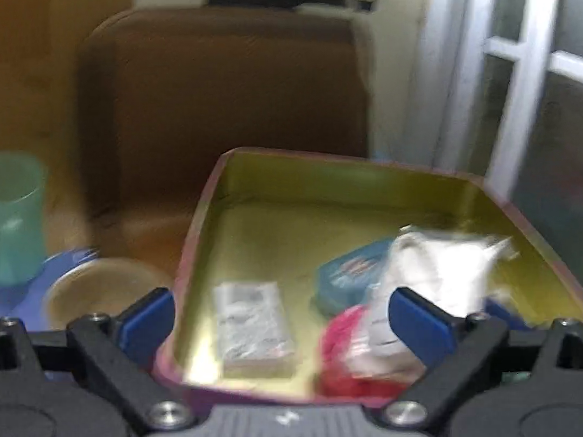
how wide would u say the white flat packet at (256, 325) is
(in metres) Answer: Maybe 0.052 metres.
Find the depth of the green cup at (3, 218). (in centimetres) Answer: Estimated at 26.3 centimetres.
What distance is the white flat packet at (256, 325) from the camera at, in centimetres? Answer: Maybe 27.8 centimetres.
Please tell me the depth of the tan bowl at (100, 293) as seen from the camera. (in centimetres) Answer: Its depth is about 23.9 centimetres.
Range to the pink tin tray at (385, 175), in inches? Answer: 17.8 inches or so.
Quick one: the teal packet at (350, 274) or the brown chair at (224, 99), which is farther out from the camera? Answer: I think the brown chair.
